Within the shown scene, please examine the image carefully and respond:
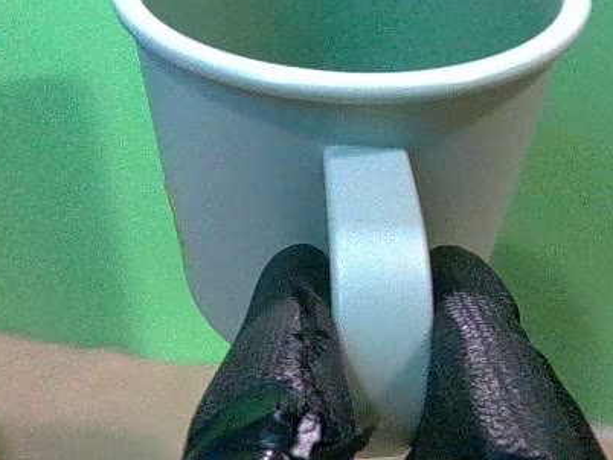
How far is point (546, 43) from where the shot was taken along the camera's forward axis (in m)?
0.088

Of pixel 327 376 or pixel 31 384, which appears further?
pixel 31 384

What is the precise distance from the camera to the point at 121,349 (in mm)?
433

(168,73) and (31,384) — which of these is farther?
(31,384)

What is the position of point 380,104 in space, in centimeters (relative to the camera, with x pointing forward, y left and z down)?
(7.9, -1.0, -1.6)

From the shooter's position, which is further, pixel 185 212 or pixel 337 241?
pixel 185 212

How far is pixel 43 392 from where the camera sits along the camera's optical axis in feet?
1.290

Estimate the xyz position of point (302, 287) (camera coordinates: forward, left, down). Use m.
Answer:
(0.074, 0.000, 0.007)

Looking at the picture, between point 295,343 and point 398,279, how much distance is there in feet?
0.047

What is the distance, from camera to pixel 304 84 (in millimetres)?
78

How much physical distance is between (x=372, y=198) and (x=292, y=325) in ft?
0.066

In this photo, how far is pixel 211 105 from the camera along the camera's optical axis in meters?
0.091

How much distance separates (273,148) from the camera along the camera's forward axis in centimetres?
8.9

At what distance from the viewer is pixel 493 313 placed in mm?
69

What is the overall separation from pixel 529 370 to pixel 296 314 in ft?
0.083

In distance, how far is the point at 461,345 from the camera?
66 mm
